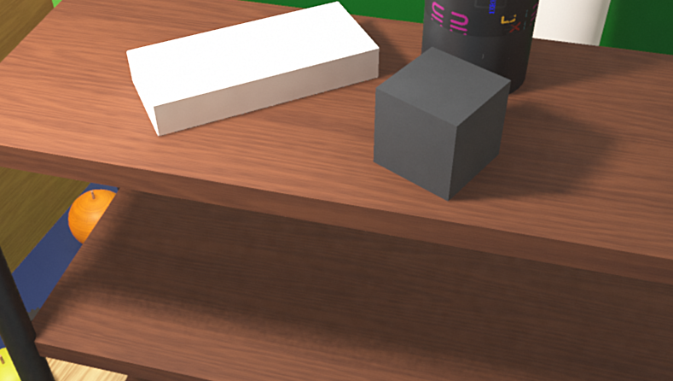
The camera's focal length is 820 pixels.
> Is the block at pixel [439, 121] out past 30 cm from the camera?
yes
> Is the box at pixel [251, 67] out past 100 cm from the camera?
no
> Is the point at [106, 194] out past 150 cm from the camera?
no
